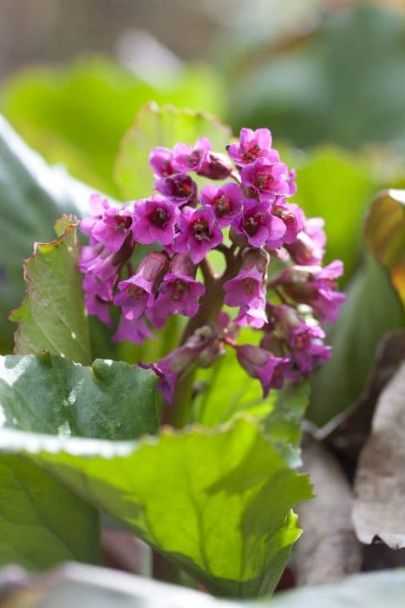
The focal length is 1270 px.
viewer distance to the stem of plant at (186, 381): 42.4 centimeters
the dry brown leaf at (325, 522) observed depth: 45.0 centimeters
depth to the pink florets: 39.2 centimeters
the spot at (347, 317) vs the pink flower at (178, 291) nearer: the pink flower at (178, 291)
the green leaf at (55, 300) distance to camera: 41.0 centimeters
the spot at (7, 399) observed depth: 36.8 centimeters
